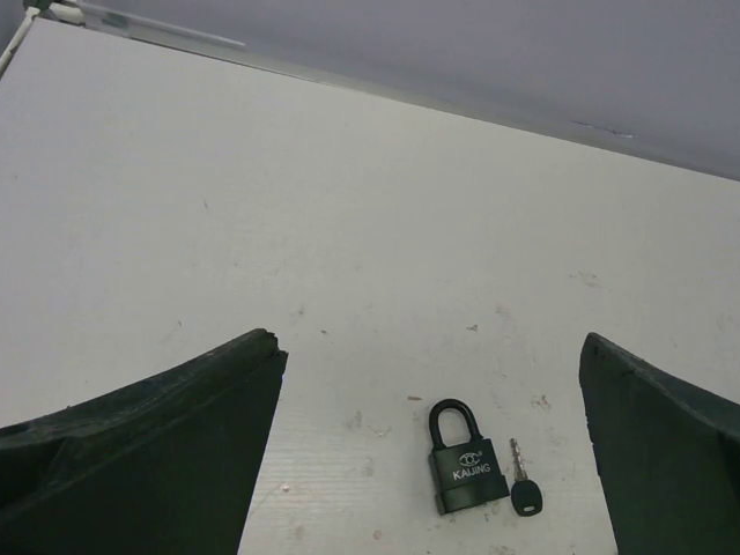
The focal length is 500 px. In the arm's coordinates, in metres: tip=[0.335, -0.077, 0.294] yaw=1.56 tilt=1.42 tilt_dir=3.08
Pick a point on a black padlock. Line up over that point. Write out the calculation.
Black padlock: at (472, 482)
Going straight down, the gripper lands at: (322, 482)
Gap right in the image ~ 0.112 m
Gap up in the image ~ 0.003 m
Image right, in the arm's axes = (cos(yaw), sin(yaw)) = (cos(1.56), sin(1.56)) = (0.011, 1.000)
Image up, in the arm's axes = (-sin(yaw), cos(yaw)) = (-1.000, 0.011)
Move = gap right * image right + gap up * image up = 0.112 * (0.011, 1.000) + 0.003 * (-1.000, 0.011) = (-0.002, 0.112) m
New position = tip + move = (0.335, -0.077) + (-0.002, 0.112) = (0.333, 0.035) m
Distance to move = sqrt((-0.002)**2 + 0.112**2) = 0.112 m
Lined up already (within 0.02 m)? 0.112 >= 0.02, so no
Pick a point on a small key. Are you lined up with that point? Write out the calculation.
Small key: at (526, 494)
Going straight down, the gripper lands at: (322, 482)
Gap right in the image ~ 0.170 m
Gap up in the image ~ 0.000 m
Image right, in the arm's axes = (cos(yaw), sin(yaw)) = (cos(1.56), sin(1.56)) = (0.011, 1.000)
Image up, in the arm's axes = (-sin(yaw), cos(yaw)) = (-1.000, 0.011)
Move = gap right * image right + gap up * image up = 0.170 * (0.011, 1.000) + 0.000 * (-1.000, 0.011) = (0.002, 0.170) m
New position = tip + move = (0.335, -0.077) + (0.002, 0.170) = (0.337, 0.093) m
Distance to move = sqrt(0.002**2 + 0.170**2) = 0.170 m
Lined up (within 0.02 m)? 0.170 >= 0.02, so no
